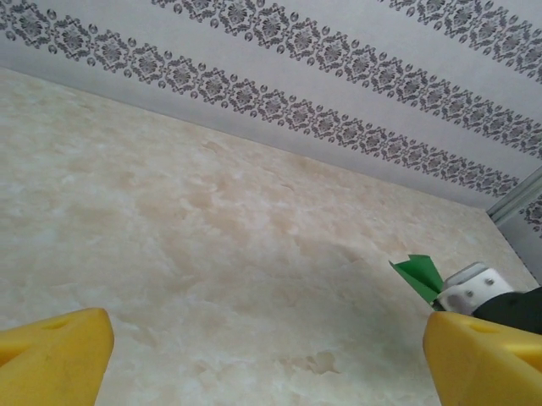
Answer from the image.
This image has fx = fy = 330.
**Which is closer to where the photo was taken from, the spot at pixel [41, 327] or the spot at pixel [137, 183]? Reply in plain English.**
It looks like the spot at pixel [41, 327] is nearer.

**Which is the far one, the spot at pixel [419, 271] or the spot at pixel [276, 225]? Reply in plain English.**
That's the spot at pixel [276, 225].

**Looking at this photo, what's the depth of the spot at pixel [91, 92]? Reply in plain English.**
60.3 centimeters or so.

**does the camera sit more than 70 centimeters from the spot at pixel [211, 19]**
No

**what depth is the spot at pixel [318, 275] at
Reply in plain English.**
Depth: 49.2 centimeters.

